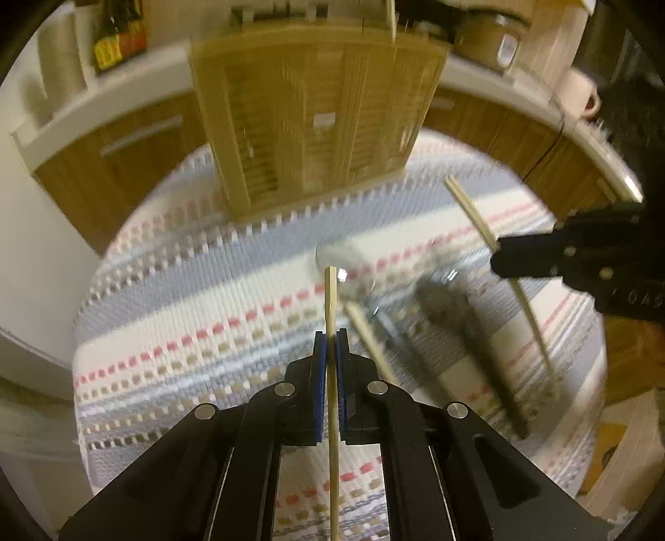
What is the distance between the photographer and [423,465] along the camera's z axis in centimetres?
4.8

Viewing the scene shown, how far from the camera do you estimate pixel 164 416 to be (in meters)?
0.125

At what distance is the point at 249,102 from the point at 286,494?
0.231 m

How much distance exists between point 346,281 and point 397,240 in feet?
0.195

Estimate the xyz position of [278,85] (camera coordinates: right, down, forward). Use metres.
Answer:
(-0.030, -0.105, 0.110)

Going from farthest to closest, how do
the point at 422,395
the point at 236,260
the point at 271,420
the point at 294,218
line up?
the point at 294,218 > the point at 236,260 > the point at 422,395 > the point at 271,420

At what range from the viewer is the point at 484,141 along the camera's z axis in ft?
1.655

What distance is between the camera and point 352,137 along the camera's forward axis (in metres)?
0.168

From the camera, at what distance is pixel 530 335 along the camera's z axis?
0.176 m

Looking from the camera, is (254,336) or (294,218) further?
(294,218)

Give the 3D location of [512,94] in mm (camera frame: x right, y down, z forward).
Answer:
(403, -410, 354)

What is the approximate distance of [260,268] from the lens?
182 mm

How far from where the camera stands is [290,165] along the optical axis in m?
0.168

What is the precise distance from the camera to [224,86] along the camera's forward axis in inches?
3.80

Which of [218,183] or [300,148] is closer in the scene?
[300,148]

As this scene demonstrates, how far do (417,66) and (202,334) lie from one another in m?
0.240

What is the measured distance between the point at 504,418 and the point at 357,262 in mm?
173

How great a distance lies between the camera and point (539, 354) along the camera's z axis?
0.168 metres

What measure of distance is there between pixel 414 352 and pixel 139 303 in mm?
210

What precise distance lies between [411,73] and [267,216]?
16.0cm

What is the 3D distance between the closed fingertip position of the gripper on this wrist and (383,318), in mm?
56

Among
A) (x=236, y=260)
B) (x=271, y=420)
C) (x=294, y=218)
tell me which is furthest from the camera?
(x=294, y=218)

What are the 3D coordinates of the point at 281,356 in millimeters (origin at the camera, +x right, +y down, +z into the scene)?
(-33, 51, 155)

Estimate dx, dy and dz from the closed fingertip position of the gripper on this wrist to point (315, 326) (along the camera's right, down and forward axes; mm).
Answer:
(-11, -2, 36)

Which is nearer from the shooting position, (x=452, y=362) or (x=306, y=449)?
(x=306, y=449)

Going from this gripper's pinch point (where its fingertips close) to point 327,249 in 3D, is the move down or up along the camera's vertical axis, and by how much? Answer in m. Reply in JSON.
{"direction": "up", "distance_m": 0.055}

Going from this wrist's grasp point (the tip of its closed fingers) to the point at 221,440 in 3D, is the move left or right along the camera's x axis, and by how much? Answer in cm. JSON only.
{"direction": "left", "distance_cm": 3.4}
